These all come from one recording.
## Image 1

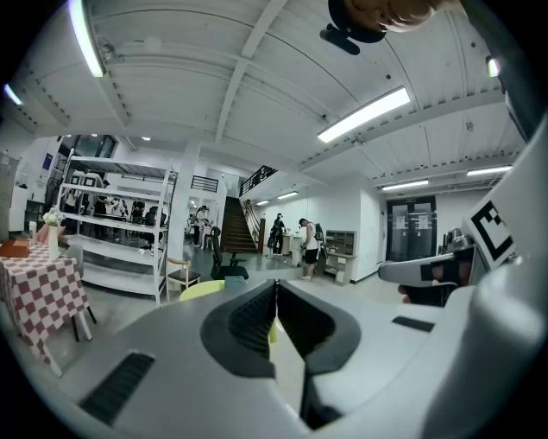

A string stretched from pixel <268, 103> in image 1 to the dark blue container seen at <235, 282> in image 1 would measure 2.04m.
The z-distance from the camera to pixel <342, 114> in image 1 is 1.30m.
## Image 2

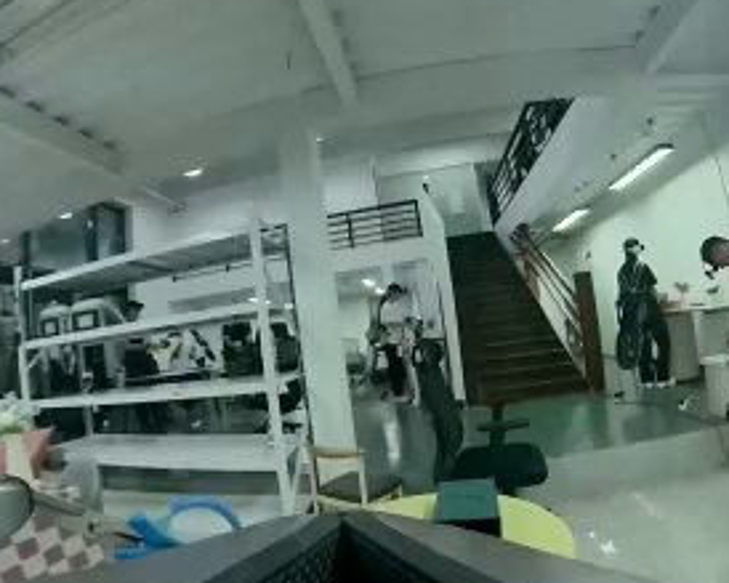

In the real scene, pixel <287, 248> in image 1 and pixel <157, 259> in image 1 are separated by 3.77m, point to point.
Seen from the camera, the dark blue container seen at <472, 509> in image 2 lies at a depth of 0.82m.
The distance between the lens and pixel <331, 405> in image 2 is 2.26m.
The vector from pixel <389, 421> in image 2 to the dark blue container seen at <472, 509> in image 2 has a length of 2.93m.
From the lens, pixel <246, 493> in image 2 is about 2.39m away.
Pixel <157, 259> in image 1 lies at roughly 1.23m from the camera.
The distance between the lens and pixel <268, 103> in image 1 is 1.35m.
